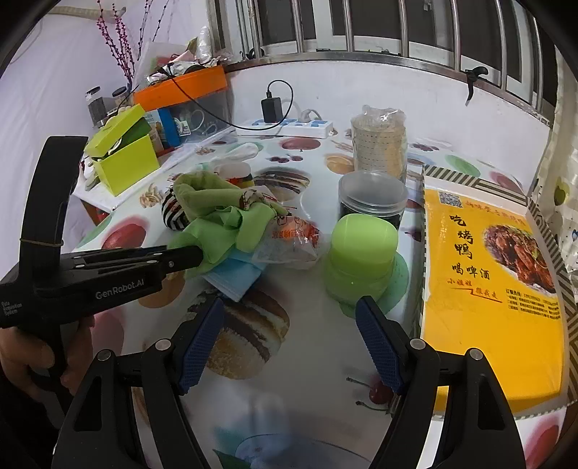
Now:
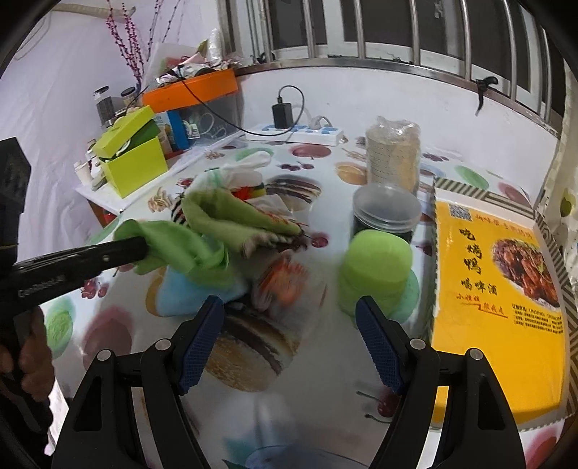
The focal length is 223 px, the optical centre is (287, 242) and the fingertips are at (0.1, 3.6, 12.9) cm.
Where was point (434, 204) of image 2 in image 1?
[422, 191]
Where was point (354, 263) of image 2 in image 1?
[339, 246]
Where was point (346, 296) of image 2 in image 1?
[334, 280]
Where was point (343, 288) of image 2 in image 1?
[330, 272]
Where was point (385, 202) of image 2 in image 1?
[371, 188]
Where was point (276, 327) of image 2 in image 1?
[264, 314]
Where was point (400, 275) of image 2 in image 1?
[385, 257]
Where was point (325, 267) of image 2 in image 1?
[313, 253]
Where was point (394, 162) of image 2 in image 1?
[379, 149]
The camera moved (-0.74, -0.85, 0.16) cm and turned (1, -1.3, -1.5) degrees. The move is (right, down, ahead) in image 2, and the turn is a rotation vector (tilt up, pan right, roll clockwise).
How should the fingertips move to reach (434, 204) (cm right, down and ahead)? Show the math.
In image 1: (422, 191)
Lens distortion: too large to triangulate
Depth ~ 24.1 cm
Right of the camera ~ 19.1 cm
Down from the camera ~ -4.9 cm
Offset = (right, down, depth) - fingertips = (19.1, -4.9, 24.1) - (0.1, 3.6, 12.9) = (19.0, -8.5, 11.2) cm
Between the fingers? no
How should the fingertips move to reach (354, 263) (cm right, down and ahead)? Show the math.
In image 1: (339, 246)
Lens distortion: too large to triangulate
Depth ~ 14.5 cm
Right of the camera ~ 4.5 cm
Down from the camera ~ 1.5 cm
Offset = (right, down, depth) - fingertips = (4.5, 1.5, 14.5) - (0.1, 3.6, 12.9) = (4.4, -2.1, 1.6) cm
Between the fingers? no
